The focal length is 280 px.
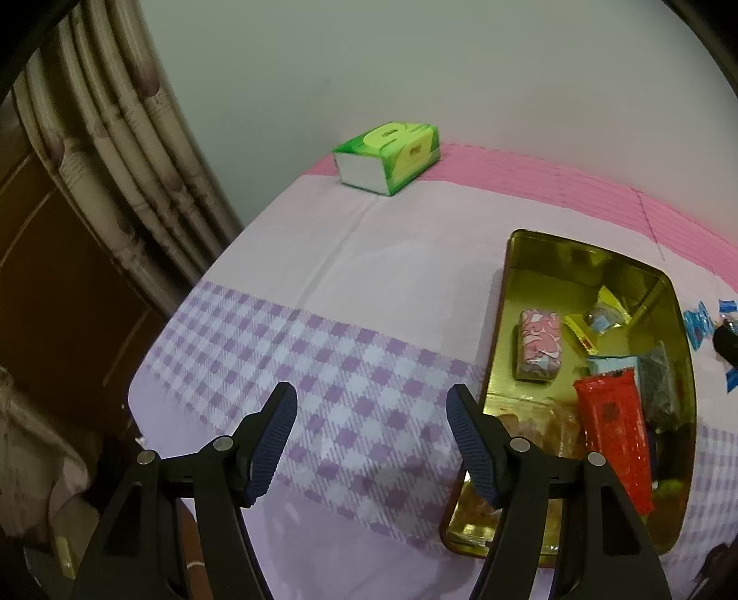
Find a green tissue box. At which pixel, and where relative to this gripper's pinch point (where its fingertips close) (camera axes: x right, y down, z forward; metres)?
[390, 155], offset (0.025, -0.224, 0.176)

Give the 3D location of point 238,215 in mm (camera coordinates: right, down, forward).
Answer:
(-464, -340, 885)

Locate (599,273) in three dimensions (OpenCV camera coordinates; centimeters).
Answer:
(21.0, -3.5, 19.5)

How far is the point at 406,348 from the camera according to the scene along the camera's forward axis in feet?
0.709

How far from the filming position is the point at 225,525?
0.043 m

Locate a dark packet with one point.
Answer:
(660, 388)

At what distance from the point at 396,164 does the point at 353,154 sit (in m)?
0.058

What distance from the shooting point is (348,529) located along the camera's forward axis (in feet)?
0.480

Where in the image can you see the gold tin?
(503, 323)

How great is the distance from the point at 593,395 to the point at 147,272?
97.4cm

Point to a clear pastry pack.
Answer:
[531,429]

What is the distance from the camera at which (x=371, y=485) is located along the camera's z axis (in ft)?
0.534

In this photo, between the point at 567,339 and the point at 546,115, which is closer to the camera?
the point at 567,339

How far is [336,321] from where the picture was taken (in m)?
0.243

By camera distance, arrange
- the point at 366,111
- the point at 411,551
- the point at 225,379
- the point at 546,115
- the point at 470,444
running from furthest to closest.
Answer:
the point at 366,111
the point at 546,115
the point at 225,379
the point at 411,551
the point at 470,444

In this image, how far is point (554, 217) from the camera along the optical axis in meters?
0.276

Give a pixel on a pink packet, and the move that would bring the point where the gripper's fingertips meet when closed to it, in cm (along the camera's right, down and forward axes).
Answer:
(540, 351), offset (11.6, -0.8, 3.7)

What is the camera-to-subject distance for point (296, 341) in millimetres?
239

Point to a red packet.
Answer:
(614, 439)

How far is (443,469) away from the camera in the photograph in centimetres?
16.2

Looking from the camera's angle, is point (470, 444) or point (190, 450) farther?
point (190, 450)

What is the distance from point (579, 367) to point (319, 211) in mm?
339

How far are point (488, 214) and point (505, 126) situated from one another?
21.1 cm
